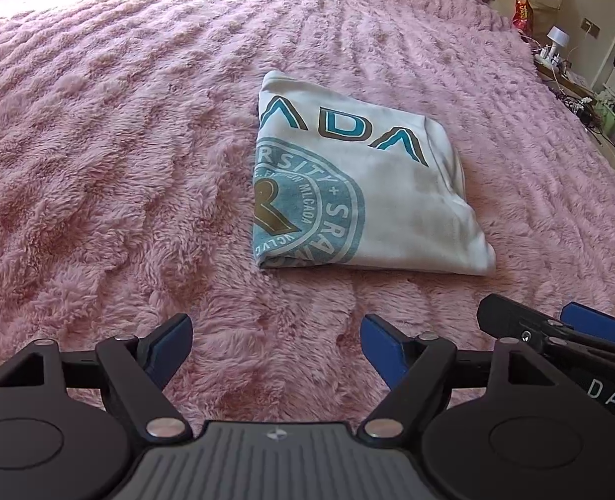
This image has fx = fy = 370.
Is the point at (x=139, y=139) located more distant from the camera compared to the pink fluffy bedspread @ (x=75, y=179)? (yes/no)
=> Yes.
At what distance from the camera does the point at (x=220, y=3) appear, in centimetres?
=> Close to 77.8cm.
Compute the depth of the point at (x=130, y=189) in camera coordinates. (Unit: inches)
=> It's about 12.7in away.
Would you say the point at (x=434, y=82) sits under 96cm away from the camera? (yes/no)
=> Yes.
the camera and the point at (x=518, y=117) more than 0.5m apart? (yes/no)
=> Yes.
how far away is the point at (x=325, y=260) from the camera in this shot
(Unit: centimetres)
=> Approximately 30.4cm.
